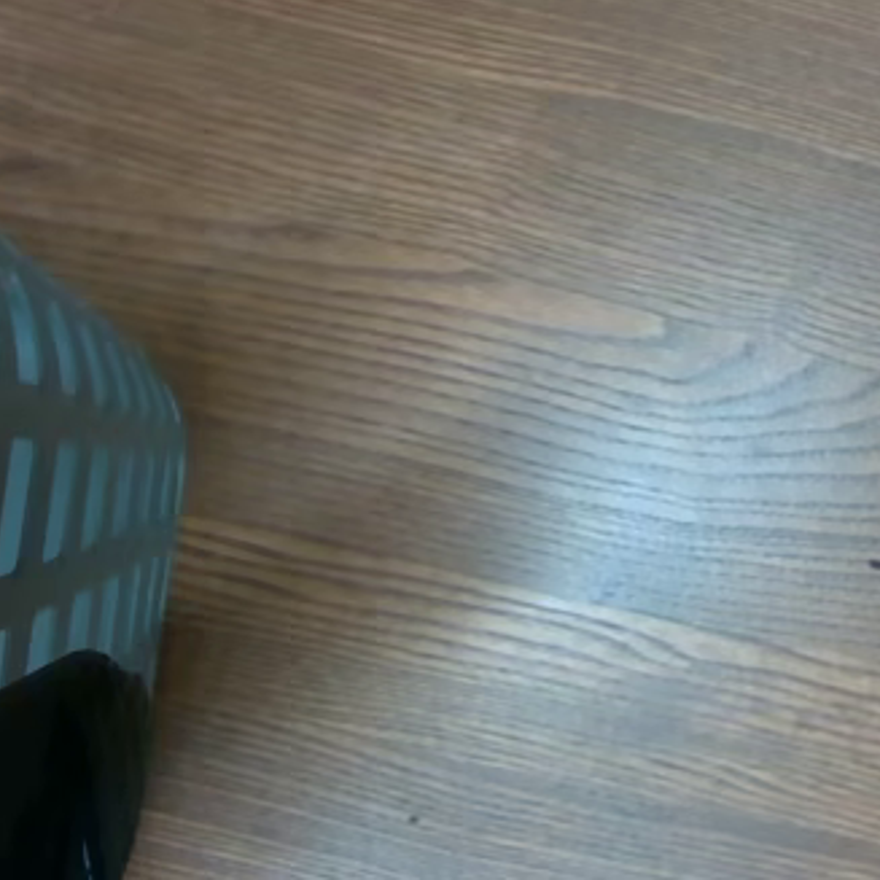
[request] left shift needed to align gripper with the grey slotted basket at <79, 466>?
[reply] yep
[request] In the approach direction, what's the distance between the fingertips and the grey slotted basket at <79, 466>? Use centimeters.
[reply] 11.1
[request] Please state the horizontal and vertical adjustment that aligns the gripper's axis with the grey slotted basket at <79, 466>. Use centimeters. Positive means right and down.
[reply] (-11.4, 3.5)
